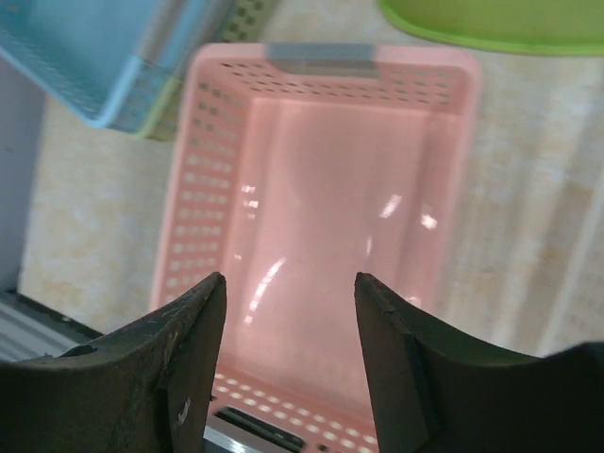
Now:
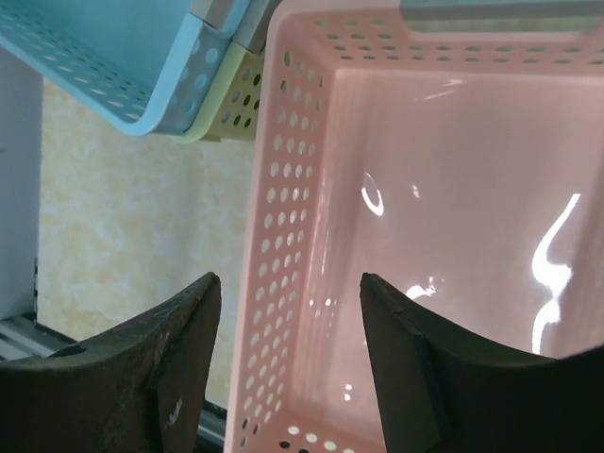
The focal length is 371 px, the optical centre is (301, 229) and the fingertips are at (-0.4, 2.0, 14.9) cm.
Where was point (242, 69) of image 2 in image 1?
[178, 91]
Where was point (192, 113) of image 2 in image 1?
[140, 119]
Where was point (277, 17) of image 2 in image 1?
[194, 59]
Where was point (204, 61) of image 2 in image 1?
[150, 85]
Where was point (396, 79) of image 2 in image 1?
[292, 106]
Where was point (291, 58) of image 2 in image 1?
[209, 87]
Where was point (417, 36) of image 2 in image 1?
[288, 76]
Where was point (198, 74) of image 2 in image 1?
[146, 92]
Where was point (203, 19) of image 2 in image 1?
[142, 58]
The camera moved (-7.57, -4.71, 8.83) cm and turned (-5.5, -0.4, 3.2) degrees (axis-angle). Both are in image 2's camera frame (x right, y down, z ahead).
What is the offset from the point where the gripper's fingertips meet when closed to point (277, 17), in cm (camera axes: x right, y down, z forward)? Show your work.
In image 1: (194, 59)
Lens distortion: small
Corrected for the turn = (194, 59) rotated by (5.5, 0.4, -3.2) degrees = (181, 21)
Disparity in x = 181 - 277 = -96 px
Pixels from centre = 181 - 301 = -120 px
Depth = (focal length * move right - pixels from centre * move ahead) / disparity = (371 * (-7.57) - (-120) * 8.83) / (-96) = (-2808.47 - (-1059.6)) / (-96) = -1748.87 / (-96) = 18.2 cm
Right of the camera = (x - centre x) * depth / focal length = (277 - 301) * 18.2 / 371 = -1.2 cm
Down from the camera = (y - centre y) * depth / focal length = (17 - 229) * 18.2 / 371 = -10.4 cm
From the fingertips = (right, down, depth) - fingertips = (-1.2, -10.4, 18.2) - (-0.4, 2.0, 14.9) = (-0.8, -12.4, 3.3) cm
Between the fingers? no
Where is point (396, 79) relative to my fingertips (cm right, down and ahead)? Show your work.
In image 1: (292, 106)
Lens distortion: small
Corrected for the turn = (292, 106) rotated by (5.5, 0.4, -3.2) degrees = (286, 66)
Disparity in x = 286 - 396 = -110 px
Pixels from centre = 286 - 301 = -15 px
Depth = (focal length * move right - pixels from centre * move ahead) / disparity = (371 * (-7.57) - (-15) * 8.83) / (-110) = (-2808.47 - (-132.45)) / (-110) = -2676.02 / (-110) = 24.3 cm
Right of the camera = (x - centre x) * depth / focal length = (396 - 301) * 24.3 / 371 = 6.2 cm
Down from the camera = (y - centre y) * depth / focal length = (79 - 229) * 24.3 / 371 = -9.8 cm
From the fingertips = (right, down, depth) - fingertips = (6.2, -9.8, 24.3) - (-0.4, 2.0, 14.9) = (6.6, -11.8, 9.4) cm
Between the fingers? no
